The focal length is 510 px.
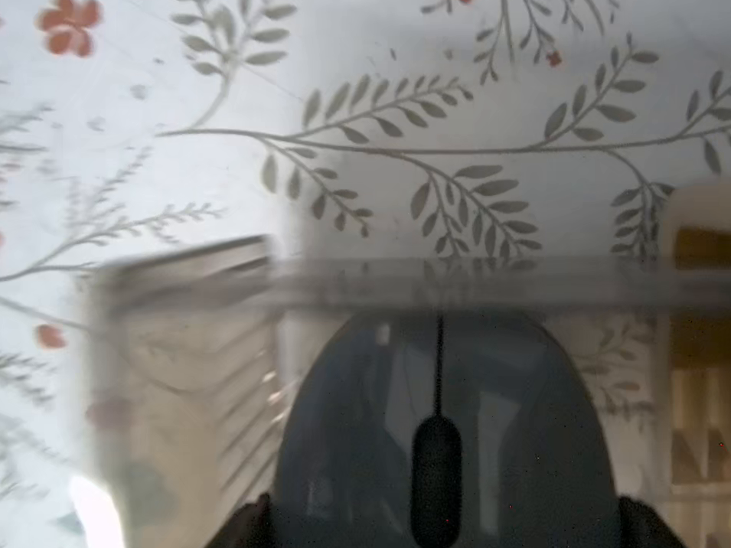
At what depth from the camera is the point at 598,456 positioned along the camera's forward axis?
7.8cm

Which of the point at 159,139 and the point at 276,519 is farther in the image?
the point at 159,139

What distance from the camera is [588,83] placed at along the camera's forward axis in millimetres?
134

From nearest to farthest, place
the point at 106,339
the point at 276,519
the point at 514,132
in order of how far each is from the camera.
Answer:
the point at 276,519 < the point at 514,132 < the point at 106,339

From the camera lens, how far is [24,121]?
15.5 cm

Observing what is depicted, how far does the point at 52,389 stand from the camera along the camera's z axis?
6.42 inches

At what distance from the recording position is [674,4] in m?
0.129

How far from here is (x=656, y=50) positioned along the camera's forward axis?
13.1cm

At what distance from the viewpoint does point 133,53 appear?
15.0 centimetres

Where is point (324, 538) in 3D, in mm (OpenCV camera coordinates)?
(-5, 35, 79)

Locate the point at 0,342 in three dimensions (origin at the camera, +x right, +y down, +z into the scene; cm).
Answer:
(-9.9, 1.7, 16.3)

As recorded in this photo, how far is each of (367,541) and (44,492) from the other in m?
0.128

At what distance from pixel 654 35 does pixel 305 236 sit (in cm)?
11.2

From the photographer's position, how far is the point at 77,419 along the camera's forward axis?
0.163 metres

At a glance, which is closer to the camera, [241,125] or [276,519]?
[276,519]

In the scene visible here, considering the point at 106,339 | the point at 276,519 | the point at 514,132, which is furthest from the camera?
the point at 106,339

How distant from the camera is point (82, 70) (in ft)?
0.498

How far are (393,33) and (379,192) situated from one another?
0.135 feet

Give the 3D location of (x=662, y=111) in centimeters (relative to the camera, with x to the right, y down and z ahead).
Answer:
(8.5, -4.3, 13.2)

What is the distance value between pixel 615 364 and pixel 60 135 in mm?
166

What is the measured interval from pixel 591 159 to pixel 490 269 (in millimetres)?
41

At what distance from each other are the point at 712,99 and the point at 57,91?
0.598 ft
